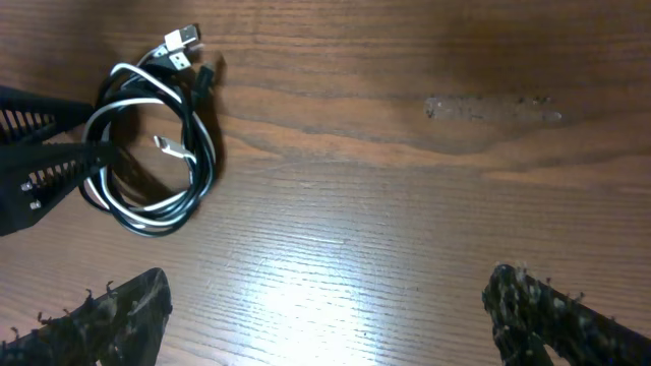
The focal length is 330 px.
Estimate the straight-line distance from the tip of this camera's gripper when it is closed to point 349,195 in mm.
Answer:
144

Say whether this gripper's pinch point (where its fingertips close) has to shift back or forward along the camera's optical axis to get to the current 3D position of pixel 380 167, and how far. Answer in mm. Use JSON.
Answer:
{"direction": "forward", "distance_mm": 135}

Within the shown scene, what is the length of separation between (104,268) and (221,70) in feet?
0.668

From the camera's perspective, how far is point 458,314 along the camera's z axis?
0.223 meters

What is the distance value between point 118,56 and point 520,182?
32.2 centimetres

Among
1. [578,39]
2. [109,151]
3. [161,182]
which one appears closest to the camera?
[578,39]

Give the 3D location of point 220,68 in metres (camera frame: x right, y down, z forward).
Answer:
(-0.079, -0.087, 0.253)

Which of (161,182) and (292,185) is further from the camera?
(161,182)

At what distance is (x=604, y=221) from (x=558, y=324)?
0.178 meters

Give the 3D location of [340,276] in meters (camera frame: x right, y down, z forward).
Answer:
(0.013, 0.069, 0.241)

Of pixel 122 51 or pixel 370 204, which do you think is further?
pixel 122 51

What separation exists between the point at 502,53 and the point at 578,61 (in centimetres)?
4.3

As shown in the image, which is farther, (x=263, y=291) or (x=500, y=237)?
(x=263, y=291)

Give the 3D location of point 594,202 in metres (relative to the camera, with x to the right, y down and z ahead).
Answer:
(0.167, 0.013, 0.200)

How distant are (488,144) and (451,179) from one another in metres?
0.032

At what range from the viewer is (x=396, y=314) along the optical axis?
0.764 feet

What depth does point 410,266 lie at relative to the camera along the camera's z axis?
0.750 ft

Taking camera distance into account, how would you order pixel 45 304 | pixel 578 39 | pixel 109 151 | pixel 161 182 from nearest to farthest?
pixel 578 39, pixel 109 151, pixel 161 182, pixel 45 304

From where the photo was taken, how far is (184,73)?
0.853 ft

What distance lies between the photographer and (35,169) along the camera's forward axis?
202 millimetres

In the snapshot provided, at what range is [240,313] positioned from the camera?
0.262 metres

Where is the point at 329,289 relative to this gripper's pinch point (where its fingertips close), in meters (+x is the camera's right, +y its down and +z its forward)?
(0.005, 0.045, 0.149)

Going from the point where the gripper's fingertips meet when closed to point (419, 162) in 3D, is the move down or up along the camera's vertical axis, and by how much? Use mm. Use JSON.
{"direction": "up", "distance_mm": 48}

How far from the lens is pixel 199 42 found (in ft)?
0.840

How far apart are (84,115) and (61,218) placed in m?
0.106

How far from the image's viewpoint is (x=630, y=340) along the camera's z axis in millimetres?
60

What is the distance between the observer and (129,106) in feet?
0.889
